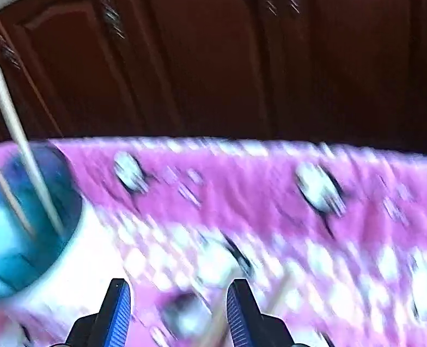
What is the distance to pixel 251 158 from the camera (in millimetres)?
306

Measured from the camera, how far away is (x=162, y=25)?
2.601 feet

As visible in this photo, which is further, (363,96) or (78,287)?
(363,96)

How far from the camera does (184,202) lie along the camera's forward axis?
0.322 metres

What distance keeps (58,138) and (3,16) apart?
1.654 feet

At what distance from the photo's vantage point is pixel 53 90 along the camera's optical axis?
0.991 metres

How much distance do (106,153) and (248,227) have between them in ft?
0.591

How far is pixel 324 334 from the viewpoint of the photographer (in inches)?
8.94

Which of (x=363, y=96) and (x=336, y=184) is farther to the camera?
(x=363, y=96)

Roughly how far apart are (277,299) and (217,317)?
5.1 cm

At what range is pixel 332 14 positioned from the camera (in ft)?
2.270

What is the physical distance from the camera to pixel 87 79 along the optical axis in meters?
0.944

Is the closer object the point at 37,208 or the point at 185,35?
the point at 37,208

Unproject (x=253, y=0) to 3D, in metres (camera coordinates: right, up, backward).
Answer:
(0.104, 0.405, -0.709)

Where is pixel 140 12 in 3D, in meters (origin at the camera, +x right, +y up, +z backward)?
(-0.174, 0.415, -0.770)

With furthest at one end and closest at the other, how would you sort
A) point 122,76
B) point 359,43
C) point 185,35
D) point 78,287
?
point 122,76 > point 185,35 > point 359,43 > point 78,287

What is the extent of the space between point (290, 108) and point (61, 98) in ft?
2.351

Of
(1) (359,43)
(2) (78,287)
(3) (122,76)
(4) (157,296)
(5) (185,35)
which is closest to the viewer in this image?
(2) (78,287)

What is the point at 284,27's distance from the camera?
2.446 ft

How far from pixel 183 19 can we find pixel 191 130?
0.358m

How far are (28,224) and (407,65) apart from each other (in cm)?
87.0

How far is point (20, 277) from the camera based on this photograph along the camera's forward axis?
226mm

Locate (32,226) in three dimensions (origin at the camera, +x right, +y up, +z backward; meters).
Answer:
(-0.153, -0.043, -0.252)
